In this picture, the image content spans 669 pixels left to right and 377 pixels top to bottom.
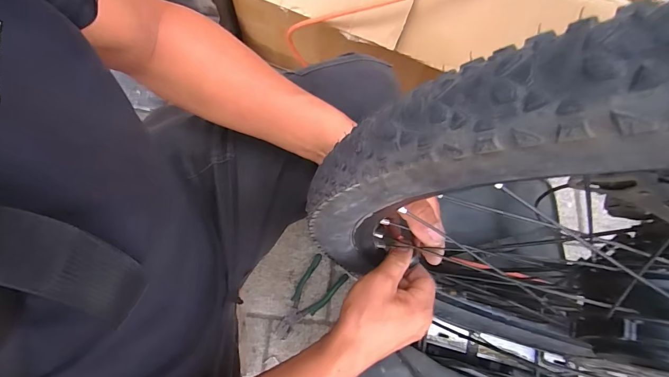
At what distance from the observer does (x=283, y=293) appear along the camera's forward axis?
0.840 meters

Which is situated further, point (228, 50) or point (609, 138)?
point (228, 50)

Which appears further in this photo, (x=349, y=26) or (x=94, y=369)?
(x=349, y=26)

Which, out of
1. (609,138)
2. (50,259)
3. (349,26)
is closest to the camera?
(609,138)

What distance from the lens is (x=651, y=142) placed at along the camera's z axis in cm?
10.4

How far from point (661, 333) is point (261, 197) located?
39.7 cm

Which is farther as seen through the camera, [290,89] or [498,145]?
[290,89]

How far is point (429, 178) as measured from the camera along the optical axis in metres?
0.166

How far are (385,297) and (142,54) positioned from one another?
32.5 centimetres

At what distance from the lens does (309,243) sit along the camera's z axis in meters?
0.888

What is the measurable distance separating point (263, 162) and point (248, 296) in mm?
487

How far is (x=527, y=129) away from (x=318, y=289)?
0.774m

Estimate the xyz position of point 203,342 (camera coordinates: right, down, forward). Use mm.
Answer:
(-135, 158, 377)

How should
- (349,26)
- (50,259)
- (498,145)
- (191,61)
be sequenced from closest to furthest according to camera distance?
(498,145) → (50,259) → (191,61) → (349,26)

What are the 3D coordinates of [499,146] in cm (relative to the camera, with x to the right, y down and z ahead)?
(5.9, -1.5, 13.0)

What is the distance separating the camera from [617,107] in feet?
0.342

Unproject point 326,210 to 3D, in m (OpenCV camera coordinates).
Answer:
(-0.006, 0.016, 0.261)

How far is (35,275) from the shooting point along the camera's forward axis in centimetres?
15.3

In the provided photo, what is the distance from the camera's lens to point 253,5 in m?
0.831

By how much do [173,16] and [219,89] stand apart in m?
0.081

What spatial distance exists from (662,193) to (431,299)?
0.692 feet

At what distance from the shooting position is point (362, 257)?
41.6 cm

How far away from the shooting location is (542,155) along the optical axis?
12.6cm
